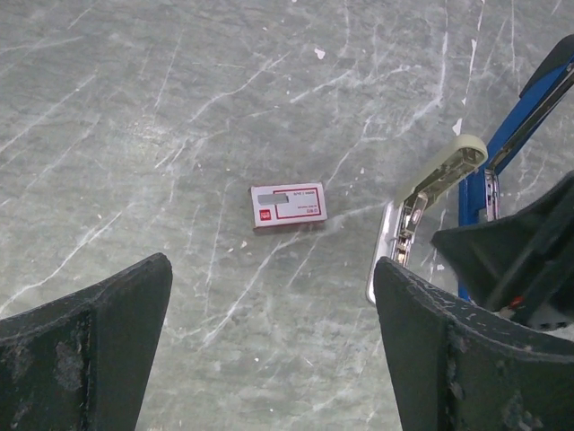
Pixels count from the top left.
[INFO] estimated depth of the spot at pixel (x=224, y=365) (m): 0.331
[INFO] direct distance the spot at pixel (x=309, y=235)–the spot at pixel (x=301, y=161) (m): 0.075
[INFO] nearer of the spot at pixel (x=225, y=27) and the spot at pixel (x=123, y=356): spot at pixel (x=123, y=356)
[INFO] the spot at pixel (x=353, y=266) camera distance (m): 0.378
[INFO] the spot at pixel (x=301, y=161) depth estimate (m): 0.387
